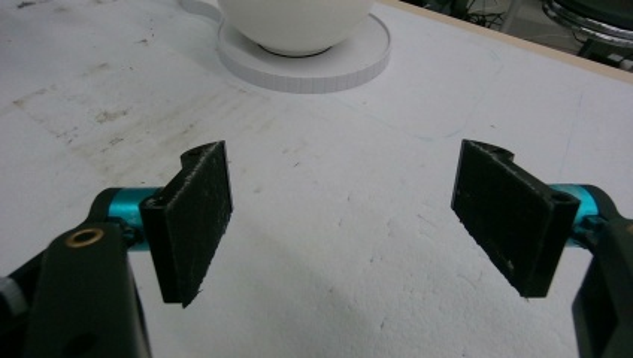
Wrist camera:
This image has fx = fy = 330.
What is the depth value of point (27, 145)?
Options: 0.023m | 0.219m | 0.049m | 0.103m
0.219m
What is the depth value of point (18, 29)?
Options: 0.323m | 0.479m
0.323m
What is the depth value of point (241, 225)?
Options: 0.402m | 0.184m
0.184m
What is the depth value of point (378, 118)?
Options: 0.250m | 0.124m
0.250m
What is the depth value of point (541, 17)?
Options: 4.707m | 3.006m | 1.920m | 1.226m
1.920m
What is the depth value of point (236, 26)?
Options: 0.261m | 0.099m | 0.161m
0.261m
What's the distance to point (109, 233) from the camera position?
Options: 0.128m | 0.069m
0.069m
